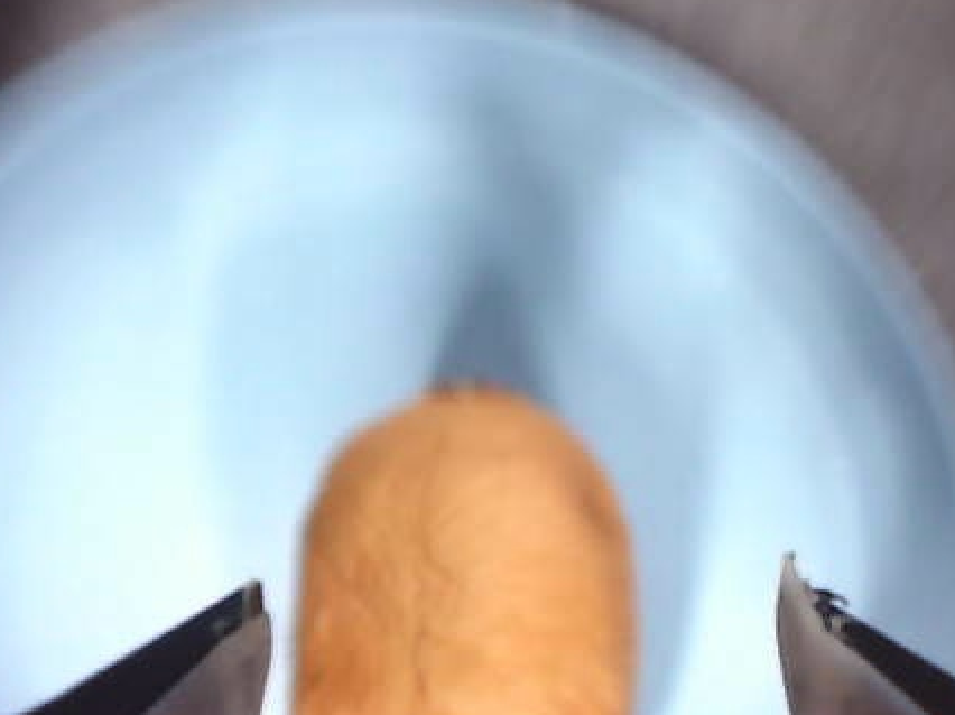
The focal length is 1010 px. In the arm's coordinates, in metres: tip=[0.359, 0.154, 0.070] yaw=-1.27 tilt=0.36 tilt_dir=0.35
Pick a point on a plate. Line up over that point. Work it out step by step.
Plate: pixel (294, 202)
Where the gripper would land: (528, 608)
Offset right in the picture ≈ -0.042 m
Offset up in the picture ≈ 0.061 m
Picture right, in the arm's axes = (cos(yaw), sin(yaw)) = (cos(-1.27), sin(-1.27)) = (0.296, -0.955)
Picture up, in the arm's axes = (-sin(yaw), cos(yaw)) = (0.955, 0.296)
Move = offset right × picture right + offset up × picture up = -0.042 × (0.296, -0.955) + 0.061 × (0.955, 0.296) = (0.046, 0.058) m
Goal = tip + move = (0.359, 0.154) + (0.046, 0.058) = (0.405, 0.212) m
Distance to move = √(0.046² + 0.058²) = 0.074 m
Already lined up (within 0.02 m)? 0.074 ≥ 0.02, so no
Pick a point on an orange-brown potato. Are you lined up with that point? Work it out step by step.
Orange-brown potato: pixel (469, 613)
Where the gripper would land: (528, 608)
Offset right in the picture ≈ -0.008 m
Offset up in the picture ≈ -0.001 m
Picture right, in the arm's axes = (cos(yaw), sin(yaw)) = (cos(-1.27), sin(-1.27)) = (0.296, -0.955)
Picture up, in the arm's axes = (-sin(yaw), cos(yaw)) = (0.955, 0.296)
Move = offset right × picture right + offset up × picture up = -0.008 × (0.296, -0.955) + (-0.001) × (0.955, 0.296) = (-0.003, 0.007) m
Goal = tip + move = (0.359, 0.154) + (-0.003, 0.007) = (0.356, 0.161) m
Distance to move = √((-0.003)² + 0.007²) = 0.008 m
Lined up (within 0.02 m)? 0.008 < 0.02, so yes
